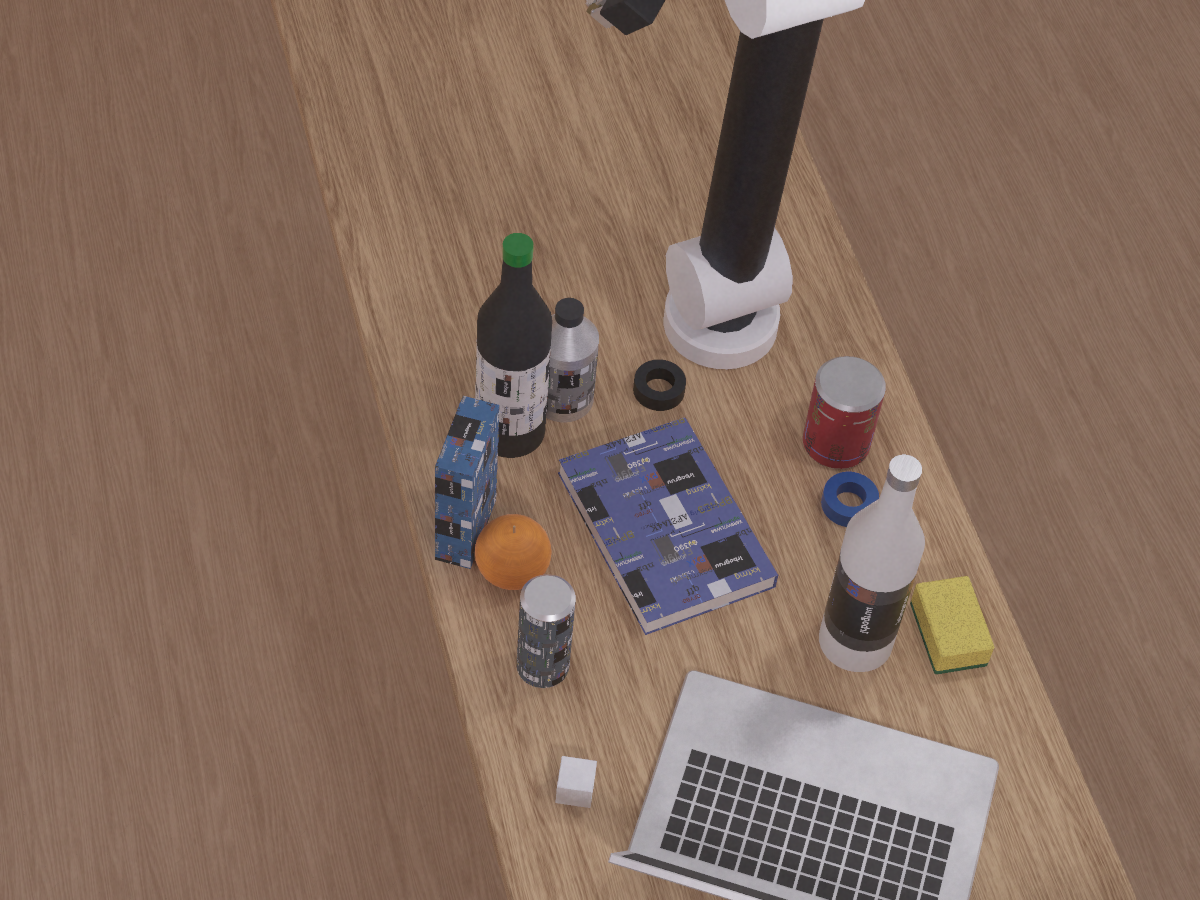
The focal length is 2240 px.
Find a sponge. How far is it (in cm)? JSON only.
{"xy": [951, 625], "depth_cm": 225.1}
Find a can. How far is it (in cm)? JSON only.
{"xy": [545, 630], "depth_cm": 213.1}
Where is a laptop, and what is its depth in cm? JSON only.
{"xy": [806, 803], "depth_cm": 215.1}
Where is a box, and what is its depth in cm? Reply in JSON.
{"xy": [466, 481], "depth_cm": 217.8}
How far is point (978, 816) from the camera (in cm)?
215.5
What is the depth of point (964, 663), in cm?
225.2
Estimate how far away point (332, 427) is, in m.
3.286
